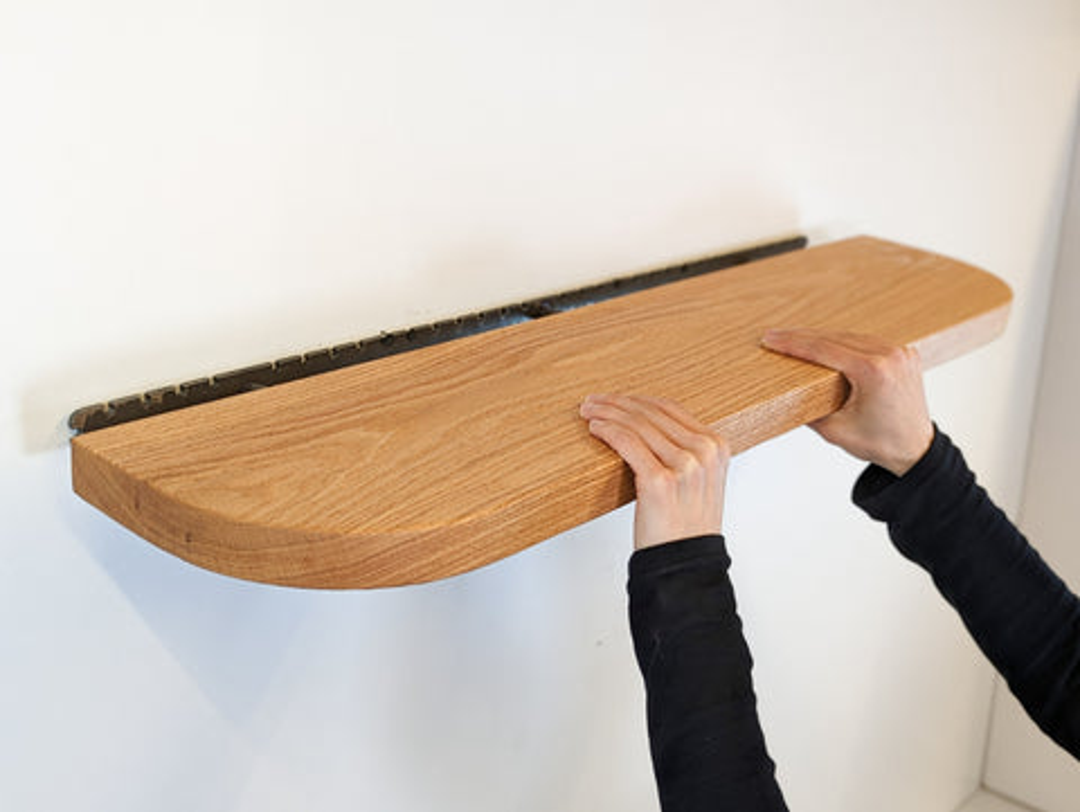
Query: Distance of the point at (300, 14) from the lens, in metres? A rough figure will do.
Result: Along the camera's viewing axis, the point at (300, 14) is 1.3m out.
Query: Distance, the wall-mounted bracket at pixel (406, 338) to the black sleeve at pixel (698, 682), in metres? A rough figure will do.
Result: The wall-mounted bracket at pixel (406, 338) and the black sleeve at pixel (698, 682) sit about 0.4m from each other.
Query: How far are the point at (907, 421) and the point at (300, 14) from each other, in metres? A rough figure will do.
Result: The distance of the point at (907, 421) from the point at (300, 14) is about 0.6m.
Query: The point at (748, 212) is how far from the cuff of sleeve at pixel (905, 486), in metres? A rough figure will do.
Result: The actual distance between the cuff of sleeve at pixel (905, 486) and the point at (748, 212) is close to 0.3m.
Query: When you look at this photo, can you tell me which of the two, the cuff of sleeve at pixel (905, 486) or the black sleeve at pixel (698, 682), is positioned farther away from the camera that took it?
Result: Measured from the camera, the farther of the cuff of sleeve at pixel (905, 486) and the black sleeve at pixel (698, 682) is the cuff of sleeve.
Query: How far back from the lens is the wall-mounted bracket at pixel (406, 338), in metres? A rough figure will do.
Result: Looking through the camera, the wall-mounted bracket at pixel (406, 338) is about 1.4m away.
Query: Camera-to-point at (907, 421) range, in metres? A rough figure will do.
Result: In this image, the depth of the point at (907, 421) is roughly 1.5m.
Query: How much distance separates the camera from the point at (748, 212), in metres? A rough figure will do.
Result: By my estimate, the point at (748, 212) is 1.8m from the camera.
